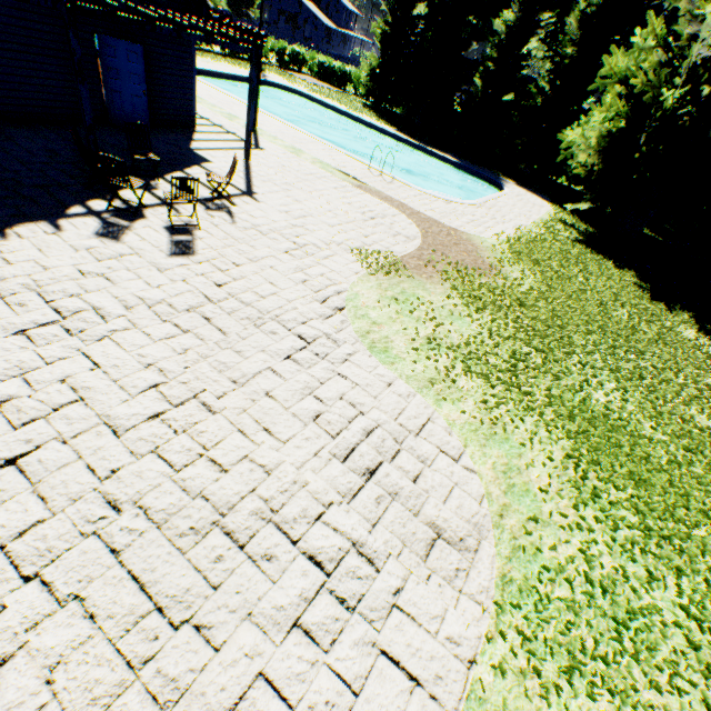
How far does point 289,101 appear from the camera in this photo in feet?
91.4

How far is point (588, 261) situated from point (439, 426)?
1298 centimetres

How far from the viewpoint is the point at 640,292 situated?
1307 cm

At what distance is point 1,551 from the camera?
121 inches

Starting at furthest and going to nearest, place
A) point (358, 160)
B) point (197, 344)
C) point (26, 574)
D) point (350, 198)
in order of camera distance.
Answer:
point (358, 160)
point (350, 198)
point (197, 344)
point (26, 574)

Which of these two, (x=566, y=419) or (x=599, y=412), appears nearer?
(x=566, y=419)

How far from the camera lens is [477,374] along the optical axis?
6.74 meters

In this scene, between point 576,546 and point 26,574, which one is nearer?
point 26,574

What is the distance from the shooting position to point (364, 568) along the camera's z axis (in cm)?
376

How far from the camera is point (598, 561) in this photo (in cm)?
459

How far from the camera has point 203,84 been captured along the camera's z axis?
1936 centimetres

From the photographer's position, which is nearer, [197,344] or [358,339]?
[197,344]

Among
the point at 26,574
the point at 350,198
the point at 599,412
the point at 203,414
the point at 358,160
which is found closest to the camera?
the point at 26,574

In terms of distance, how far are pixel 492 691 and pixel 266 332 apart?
526 centimetres

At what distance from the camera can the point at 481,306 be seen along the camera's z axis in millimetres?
8984

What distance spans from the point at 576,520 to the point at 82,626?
5.59 m

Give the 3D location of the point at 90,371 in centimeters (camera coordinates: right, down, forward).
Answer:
(-342, 21, 459)

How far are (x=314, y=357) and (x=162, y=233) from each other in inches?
176

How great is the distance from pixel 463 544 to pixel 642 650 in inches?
84.7

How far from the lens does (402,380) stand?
6121mm

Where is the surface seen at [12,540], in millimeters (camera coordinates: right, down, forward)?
(-3030, 1635, 3143)

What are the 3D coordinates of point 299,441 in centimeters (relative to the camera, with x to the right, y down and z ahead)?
(-74, 113, 467)

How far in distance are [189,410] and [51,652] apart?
95.6 inches
